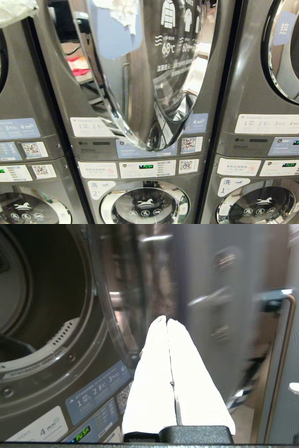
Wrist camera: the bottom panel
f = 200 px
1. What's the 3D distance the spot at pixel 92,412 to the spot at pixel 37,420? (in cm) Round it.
roughly 17 cm
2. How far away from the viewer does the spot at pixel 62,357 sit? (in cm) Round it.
roughly 55 cm
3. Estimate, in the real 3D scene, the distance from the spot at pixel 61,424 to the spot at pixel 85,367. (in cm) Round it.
roughly 16 cm
